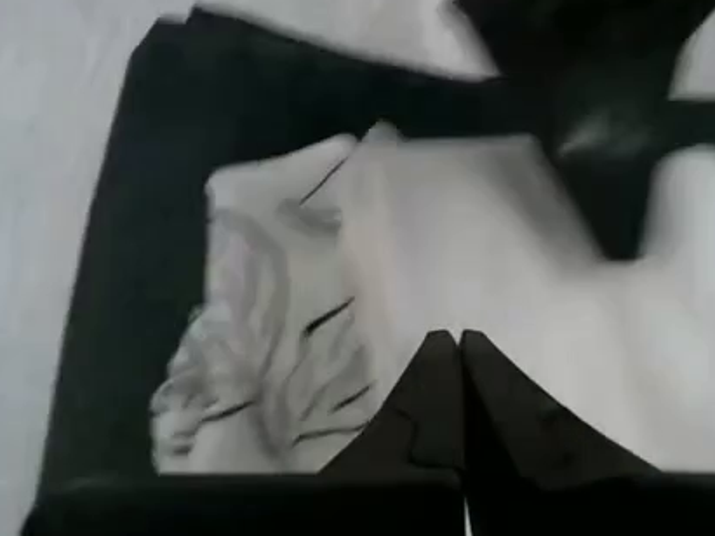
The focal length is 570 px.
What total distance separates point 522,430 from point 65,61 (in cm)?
27.3

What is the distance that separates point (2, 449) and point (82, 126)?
0.445 feet

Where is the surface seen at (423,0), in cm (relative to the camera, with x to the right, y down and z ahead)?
(3.4, -13.4, 27.9)

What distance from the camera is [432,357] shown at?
0.299 ft

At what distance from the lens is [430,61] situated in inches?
10.62

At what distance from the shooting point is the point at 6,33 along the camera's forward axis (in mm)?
265

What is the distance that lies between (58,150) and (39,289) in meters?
0.062

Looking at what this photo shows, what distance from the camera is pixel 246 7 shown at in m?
0.274

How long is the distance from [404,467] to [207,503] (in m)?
0.028

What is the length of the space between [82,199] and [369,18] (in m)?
0.157

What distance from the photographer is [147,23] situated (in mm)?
269

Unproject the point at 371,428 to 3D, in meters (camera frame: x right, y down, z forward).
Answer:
(0.002, 0.019, 0.068)

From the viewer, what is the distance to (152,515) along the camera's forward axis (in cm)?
3.6

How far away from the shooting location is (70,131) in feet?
0.831

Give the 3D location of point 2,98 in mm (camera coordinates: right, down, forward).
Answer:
(-156, -75, 256)

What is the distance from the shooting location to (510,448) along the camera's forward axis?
0.064 metres

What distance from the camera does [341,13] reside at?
274mm
